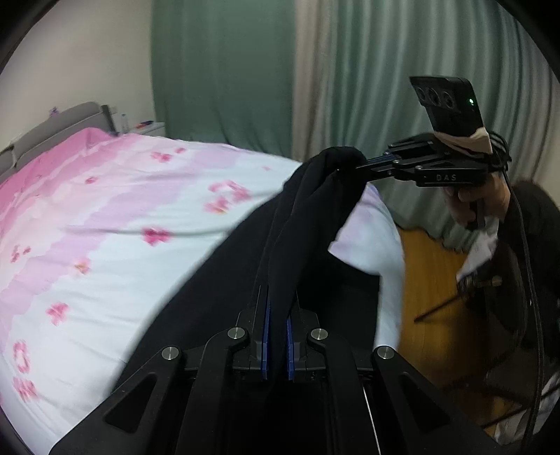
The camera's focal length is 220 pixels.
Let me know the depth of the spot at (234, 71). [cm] In this image, the depth of the spot at (234, 71) is roughly 119.3 cm.
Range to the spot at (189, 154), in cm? In this image, the depth of the spot at (189, 154) is roughly 56.1 cm.
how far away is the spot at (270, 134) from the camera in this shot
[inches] The camera sees the spot at (270, 134) at a depth of 56.3 in.
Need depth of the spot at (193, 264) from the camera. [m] The spot at (193, 264) sits 0.319 m from the camera.
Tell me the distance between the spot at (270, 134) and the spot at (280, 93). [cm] A string stretched from the spot at (270, 134) to the spot at (280, 93) would measure 32.3 cm.
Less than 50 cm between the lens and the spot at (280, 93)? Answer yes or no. no
